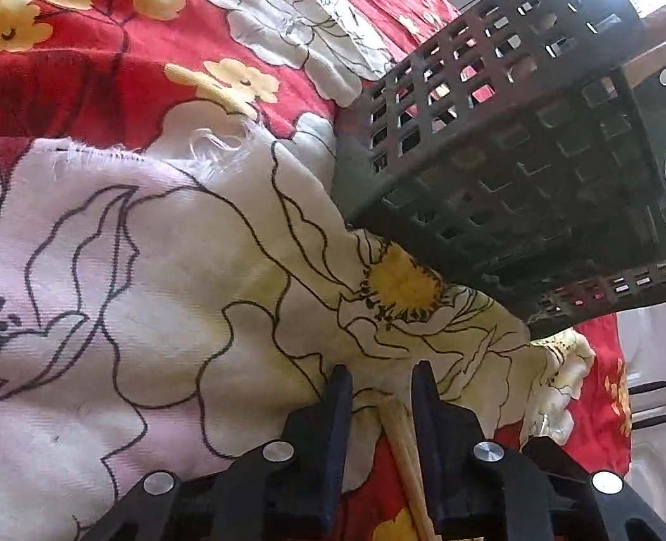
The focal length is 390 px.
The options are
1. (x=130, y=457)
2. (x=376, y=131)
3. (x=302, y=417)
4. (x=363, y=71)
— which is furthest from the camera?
(x=363, y=71)

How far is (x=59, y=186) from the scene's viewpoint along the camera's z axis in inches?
2.68

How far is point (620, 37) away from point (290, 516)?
12.9cm

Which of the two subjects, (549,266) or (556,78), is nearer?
(556,78)

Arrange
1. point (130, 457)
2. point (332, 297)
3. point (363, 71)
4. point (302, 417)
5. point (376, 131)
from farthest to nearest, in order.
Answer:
point (363, 71), point (376, 131), point (332, 297), point (302, 417), point (130, 457)

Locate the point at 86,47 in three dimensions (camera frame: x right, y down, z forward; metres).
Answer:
(-0.073, -0.065, 0.083)

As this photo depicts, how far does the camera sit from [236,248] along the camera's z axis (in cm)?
9.8

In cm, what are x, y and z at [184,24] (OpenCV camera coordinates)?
(-5.6, -8.8, 11.3)

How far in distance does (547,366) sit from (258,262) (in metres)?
0.18

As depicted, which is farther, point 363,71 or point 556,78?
point 363,71

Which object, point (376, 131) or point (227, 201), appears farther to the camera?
point (376, 131)

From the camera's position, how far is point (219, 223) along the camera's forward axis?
95mm

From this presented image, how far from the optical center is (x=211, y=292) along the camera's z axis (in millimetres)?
92

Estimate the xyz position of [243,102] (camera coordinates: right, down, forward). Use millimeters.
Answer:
(-30, -54, 116)

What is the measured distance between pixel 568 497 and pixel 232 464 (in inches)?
2.88

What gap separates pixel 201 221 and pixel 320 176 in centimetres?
5.4

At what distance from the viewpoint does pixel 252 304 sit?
0.325ft

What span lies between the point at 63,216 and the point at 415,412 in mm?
99

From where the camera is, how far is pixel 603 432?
0.926 feet

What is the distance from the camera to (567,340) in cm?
23.5

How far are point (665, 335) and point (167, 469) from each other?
715mm

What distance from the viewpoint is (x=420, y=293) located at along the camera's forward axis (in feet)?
0.45

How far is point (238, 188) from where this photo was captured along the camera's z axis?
98 mm
